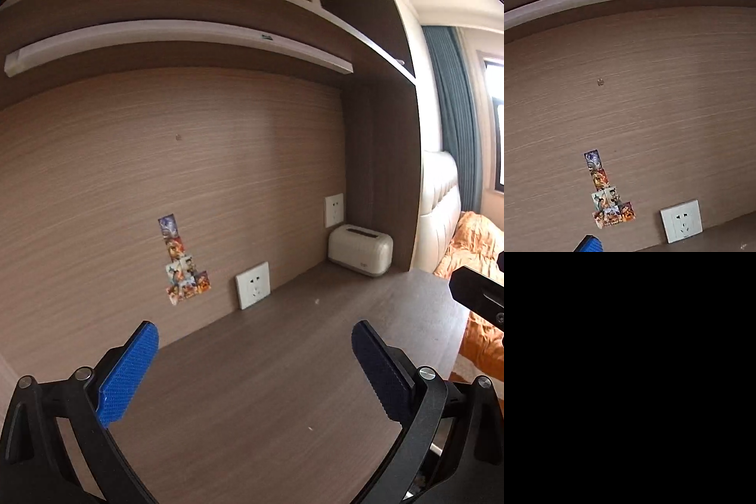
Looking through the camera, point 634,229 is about 0.509 m away.
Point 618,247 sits 0.510 m from the camera.
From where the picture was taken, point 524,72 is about 0.455 m away.
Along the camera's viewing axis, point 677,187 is 0.507 m out.
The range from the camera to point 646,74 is 0.478 m.
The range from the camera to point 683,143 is 0.498 m.
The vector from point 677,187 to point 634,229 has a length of 0.132 m.
